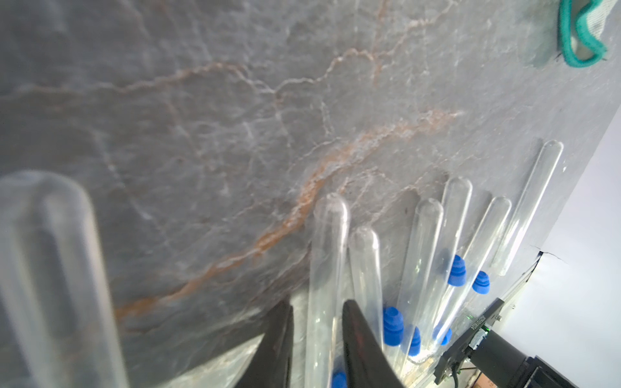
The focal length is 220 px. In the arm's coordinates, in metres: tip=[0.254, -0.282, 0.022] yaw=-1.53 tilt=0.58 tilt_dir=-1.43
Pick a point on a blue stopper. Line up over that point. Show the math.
Blue stopper: pixel (393, 318)
Where the gripper would land: (308, 307)
Offset right in the picture ≈ 0.057 m
Offset up in the picture ≈ -0.037 m
Picture right, in the arm's axes = (cos(yaw), sin(yaw)) = (cos(-1.53), sin(-1.53)) = (0.041, -0.999)
Picture up, in the arm's axes = (-sin(yaw), cos(yaw)) = (0.999, 0.041)
Move = offset right × picture right + offset up × picture up = 0.057 × (0.041, -0.999) + (-0.037) × (0.999, 0.041) = (-0.035, -0.058) m
Target = tip + move = (0.254, -0.282) + (-0.035, -0.058) = (0.219, -0.340) m
Length of the move = √((-0.035)² + (-0.058)²) = 0.068 m
Lined up before the move (within 0.02 m)? 0.068 ≥ 0.02, so no
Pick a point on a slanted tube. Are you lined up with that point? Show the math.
Slanted tube: pixel (331, 229)
Where the gripper would land: (308, 307)
Offset right in the picture ≈ 0.011 m
Offset up in the picture ≈ 0.036 m
Picture right, in the arm's axes = (cos(yaw), sin(yaw)) = (cos(-1.53), sin(-1.53)) = (0.041, -0.999)
Picture up, in the arm's axes = (-sin(yaw), cos(yaw)) = (0.999, 0.041)
Move = offset right × picture right + offset up × picture up = 0.011 × (0.041, -0.999) + 0.036 × (0.999, 0.041) = (0.036, -0.010) m
Target = tip + move = (0.254, -0.282) + (0.036, -0.010) = (0.290, -0.292) m
Length of the move = √(0.036² + (-0.010)²) = 0.037 m
Lined up (within 0.02 m)? 0.037 ≥ 0.02, so no
